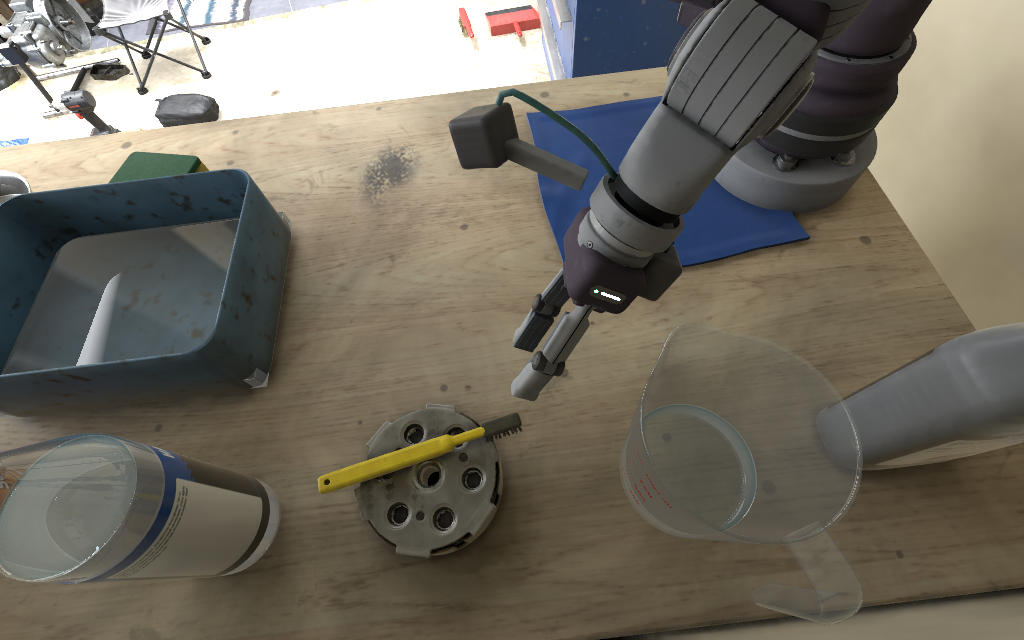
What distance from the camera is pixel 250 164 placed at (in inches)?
23.45

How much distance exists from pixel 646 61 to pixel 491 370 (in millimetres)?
1337

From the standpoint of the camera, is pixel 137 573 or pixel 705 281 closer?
pixel 137 573

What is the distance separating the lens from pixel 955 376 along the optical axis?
0.862ft

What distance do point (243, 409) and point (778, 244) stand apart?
569 millimetres

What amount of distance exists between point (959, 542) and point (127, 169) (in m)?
0.913

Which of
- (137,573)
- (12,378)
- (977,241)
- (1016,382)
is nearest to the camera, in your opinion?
(1016,382)

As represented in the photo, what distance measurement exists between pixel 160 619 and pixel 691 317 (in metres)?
0.522

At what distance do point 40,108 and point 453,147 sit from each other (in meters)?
2.798

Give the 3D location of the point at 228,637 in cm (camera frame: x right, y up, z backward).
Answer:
(-21.7, -24.3, -34.9)

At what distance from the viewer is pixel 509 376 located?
1.431 feet

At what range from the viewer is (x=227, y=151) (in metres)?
0.610

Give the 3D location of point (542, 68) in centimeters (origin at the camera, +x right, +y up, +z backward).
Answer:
(14.1, 115.9, -209.7)

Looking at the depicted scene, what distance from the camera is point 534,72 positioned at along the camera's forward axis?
6.846 feet

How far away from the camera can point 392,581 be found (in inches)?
14.19

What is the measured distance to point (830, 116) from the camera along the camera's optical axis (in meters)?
0.424

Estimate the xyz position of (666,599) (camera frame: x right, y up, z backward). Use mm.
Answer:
(117, -211, -344)

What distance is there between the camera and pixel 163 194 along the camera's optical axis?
0.481m

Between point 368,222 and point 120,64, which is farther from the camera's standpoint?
point 120,64

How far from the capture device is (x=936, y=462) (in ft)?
1.213

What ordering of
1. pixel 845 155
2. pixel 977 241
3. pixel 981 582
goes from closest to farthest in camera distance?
pixel 981 582 < pixel 845 155 < pixel 977 241

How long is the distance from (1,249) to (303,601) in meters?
0.464

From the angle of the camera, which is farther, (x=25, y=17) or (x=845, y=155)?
(x=25, y=17)
